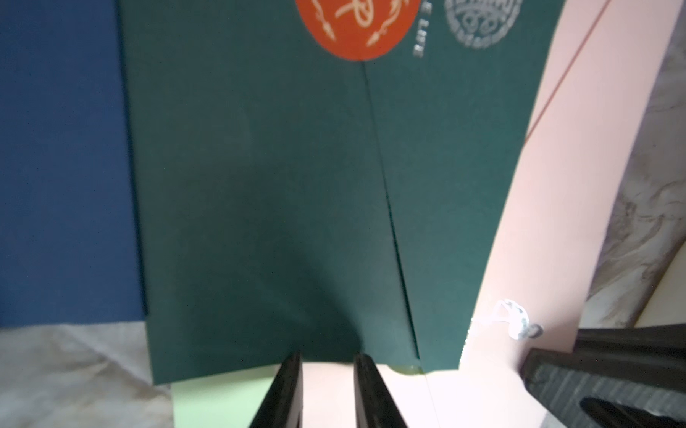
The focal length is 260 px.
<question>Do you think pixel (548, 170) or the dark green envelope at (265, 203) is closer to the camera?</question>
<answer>The dark green envelope at (265, 203) is nearer.</answer>
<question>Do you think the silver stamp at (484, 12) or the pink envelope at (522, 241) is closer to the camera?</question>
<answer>The silver stamp is nearer.</answer>
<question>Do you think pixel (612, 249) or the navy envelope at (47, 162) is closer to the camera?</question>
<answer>The navy envelope at (47, 162) is nearer.</answer>
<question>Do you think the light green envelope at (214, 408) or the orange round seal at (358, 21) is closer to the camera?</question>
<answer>The orange round seal is nearer.</answer>
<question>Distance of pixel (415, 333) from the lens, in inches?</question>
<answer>That's 4 in.</answer>
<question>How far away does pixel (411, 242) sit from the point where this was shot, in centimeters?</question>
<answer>I'd say 10 cm.</answer>
